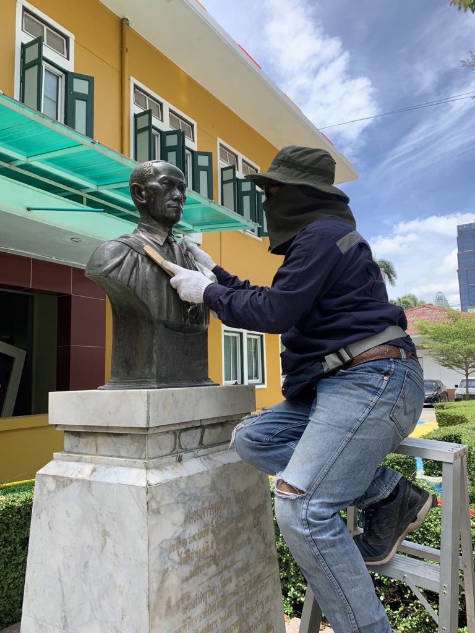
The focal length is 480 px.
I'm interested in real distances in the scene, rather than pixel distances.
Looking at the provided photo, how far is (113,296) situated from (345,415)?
118 centimetres

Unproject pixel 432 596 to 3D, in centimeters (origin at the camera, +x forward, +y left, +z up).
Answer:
(278, -112, -161)

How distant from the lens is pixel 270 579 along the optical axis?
2.39 meters

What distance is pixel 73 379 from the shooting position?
6.82 metres

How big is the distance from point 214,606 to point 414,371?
1.26 m

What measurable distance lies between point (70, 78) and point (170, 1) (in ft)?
7.99

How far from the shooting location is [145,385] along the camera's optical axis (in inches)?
82.9

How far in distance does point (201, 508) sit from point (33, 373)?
6004 millimetres

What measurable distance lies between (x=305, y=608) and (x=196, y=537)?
0.55 metres

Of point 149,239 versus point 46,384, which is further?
point 46,384

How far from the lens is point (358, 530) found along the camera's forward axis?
226cm

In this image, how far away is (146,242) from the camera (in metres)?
2.29

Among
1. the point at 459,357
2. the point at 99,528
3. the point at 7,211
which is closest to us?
the point at 99,528

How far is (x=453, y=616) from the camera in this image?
1.65 m

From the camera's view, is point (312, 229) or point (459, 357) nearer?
point (312, 229)

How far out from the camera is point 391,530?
1895 millimetres

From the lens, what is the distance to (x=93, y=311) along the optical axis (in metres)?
7.17

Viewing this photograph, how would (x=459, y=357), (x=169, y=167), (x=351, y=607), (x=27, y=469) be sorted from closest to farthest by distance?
1. (x=351, y=607)
2. (x=169, y=167)
3. (x=27, y=469)
4. (x=459, y=357)

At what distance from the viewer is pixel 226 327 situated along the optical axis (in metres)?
10.0

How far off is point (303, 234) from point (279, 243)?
0.22 m

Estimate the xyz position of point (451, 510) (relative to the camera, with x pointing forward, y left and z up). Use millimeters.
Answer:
(1702, -751, -682)

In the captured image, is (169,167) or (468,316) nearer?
(169,167)

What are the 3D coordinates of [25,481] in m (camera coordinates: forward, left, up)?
(4.91, 2.16, -1.68)
